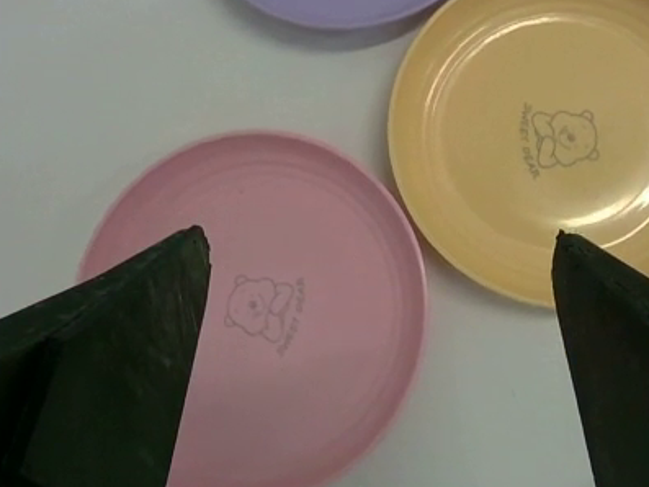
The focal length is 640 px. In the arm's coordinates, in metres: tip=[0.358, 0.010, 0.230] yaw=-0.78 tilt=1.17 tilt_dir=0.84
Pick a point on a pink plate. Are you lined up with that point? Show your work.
Pink plate: pixel (314, 319)
Where the gripper would land if lowered vertically: (448, 313)
Offset right in the picture ≈ -0.075 m
Offset up in the picture ≈ -0.002 m
Picture right, in the arm's axes = (cos(yaw), sin(yaw)) = (cos(-0.78), sin(-0.78)) = (0.711, -0.703)
Picture up, in the arm's axes = (-sin(yaw), cos(yaw)) = (0.703, 0.711)
Move = offset right · picture right + offset up · picture up = -0.075 · (0.711, -0.703) + (-0.002) · (0.703, 0.711) = (-0.055, 0.051) m
New position = tip + move = (0.358, 0.010) + (-0.055, 0.051) = (0.303, 0.061) m
Length of the move = √((-0.055)² + 0.051²) = 0.075 m
Lined up (within 0.02 m)? 0.075 ≥ 0.02, so no
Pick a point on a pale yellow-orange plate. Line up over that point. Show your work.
Pale yellow-orange plate: pixel (568, 98)
Where the gripper would land if lowered vertically: (448, 313)
Offset right in the picture ≈ 0.074 m
Offset up in the picture ≈ 0.121 m
Picture right, in the arm's axes = (cos(yaw), sin(yaw)) = (cos(-0.78), sin(-0.78)) = (0.711, -0.703)
Picture up, in the arm's axes = (-sin(yaw), cos(yaw)) = (0.703, 0.711)
Move = offset right · picture right + offset up · picture up = 0.074 · (0.711, -0.703) + 0.121 · (0.703, 0.711) = (0.138, 0.034) m
New position = tip + move = (0.358, 0.010) + (0.138, 0.034) = (0.496, 0.044) m
Length of the move = √(0.138² + 0.034²) = 0.142 m
Lined up before moving (within 0.02 m)? 0.142 ≥ 0.02, so no
